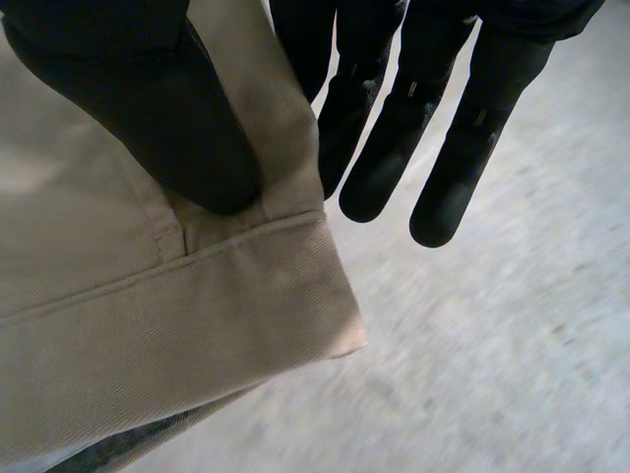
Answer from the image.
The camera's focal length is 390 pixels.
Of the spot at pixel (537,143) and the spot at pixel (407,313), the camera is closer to the spot at pixel (407,313).
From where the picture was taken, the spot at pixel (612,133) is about 84.9 cm away.
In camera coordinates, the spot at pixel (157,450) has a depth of 53.0 cm.
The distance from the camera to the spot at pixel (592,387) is 62.1 cm.
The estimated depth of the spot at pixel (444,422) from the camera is 58.0 cm.
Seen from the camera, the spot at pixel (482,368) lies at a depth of 61.8 cm.
